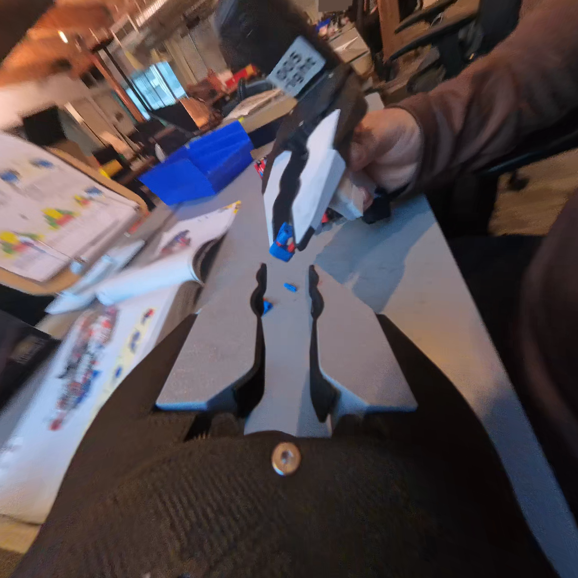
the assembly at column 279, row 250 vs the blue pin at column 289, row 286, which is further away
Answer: blue pin
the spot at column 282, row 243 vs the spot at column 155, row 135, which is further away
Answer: spot at column 155, row 135
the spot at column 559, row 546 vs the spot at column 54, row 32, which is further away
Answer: spot at column 54, row 32
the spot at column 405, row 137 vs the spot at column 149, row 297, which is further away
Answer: spot at column 149, row 297
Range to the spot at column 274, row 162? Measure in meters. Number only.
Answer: 0.212
